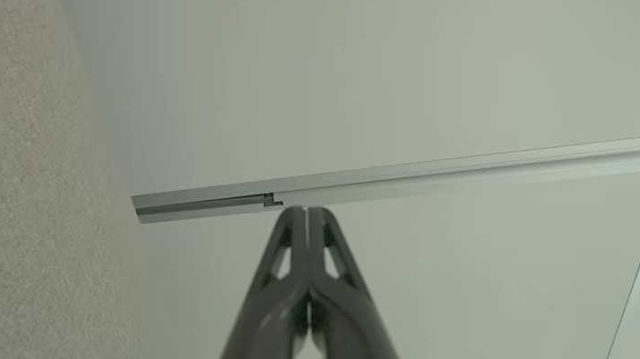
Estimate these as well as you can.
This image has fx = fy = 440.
Give me the difference in range between point (622, 96) and point (458, 0), the first being farther. A rough figure will do. Answer: around 0.11 meters
Give me the difference in range between point (208, 5) and point (92, 194), the first being farther. A rough figure will do. Answer: around 0.27 meters
Give me the difference in range between point (432, 157) and point (128, 52), the first being farther. A rough figure will do. Answer: around 0.14 meters
From this vantage point, how far off is point (68, 284)? A rough figure will do. Answer: around 0.28 meters
Give an estimate of the distance between point (208, 5) and point (128, 52). A rough figure will do. Answer: around 0.13 meters
